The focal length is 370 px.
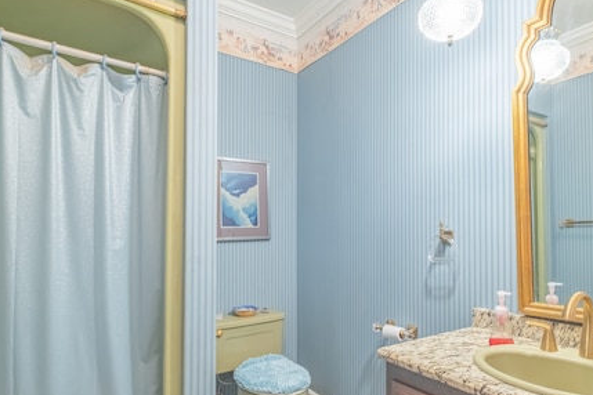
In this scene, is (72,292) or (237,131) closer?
(72,292)

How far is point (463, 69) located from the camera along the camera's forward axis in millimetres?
1675

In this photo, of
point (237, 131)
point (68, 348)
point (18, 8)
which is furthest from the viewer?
point (237, 131)

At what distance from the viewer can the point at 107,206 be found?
4.78 ft

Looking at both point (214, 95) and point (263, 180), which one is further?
point (263, 180)

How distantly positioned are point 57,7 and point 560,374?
219 centimetres

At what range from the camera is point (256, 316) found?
239cm

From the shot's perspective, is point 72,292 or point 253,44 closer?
point 72,292

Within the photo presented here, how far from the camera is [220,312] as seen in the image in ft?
8.09

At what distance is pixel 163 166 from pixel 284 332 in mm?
1570

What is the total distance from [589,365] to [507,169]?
2.56ft

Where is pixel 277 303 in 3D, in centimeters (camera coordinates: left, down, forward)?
(13, 79, 270)

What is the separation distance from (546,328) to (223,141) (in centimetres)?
217

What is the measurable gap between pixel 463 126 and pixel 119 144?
145cm

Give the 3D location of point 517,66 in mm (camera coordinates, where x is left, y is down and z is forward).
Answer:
(-880, -513, 1430)

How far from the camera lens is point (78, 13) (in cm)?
160

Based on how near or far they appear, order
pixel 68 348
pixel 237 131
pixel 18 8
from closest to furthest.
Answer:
pixel 68 348
pixel 18 8
pixel 237 131

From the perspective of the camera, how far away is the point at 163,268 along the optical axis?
4.92 feet

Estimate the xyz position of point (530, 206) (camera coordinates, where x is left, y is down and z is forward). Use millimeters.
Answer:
(-914, 36, 1348)

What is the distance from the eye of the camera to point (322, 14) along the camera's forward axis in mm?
2664

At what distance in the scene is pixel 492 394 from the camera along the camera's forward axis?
817 mm

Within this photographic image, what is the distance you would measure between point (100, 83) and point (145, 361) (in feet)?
3.53

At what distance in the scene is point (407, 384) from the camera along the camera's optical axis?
3.55 feet
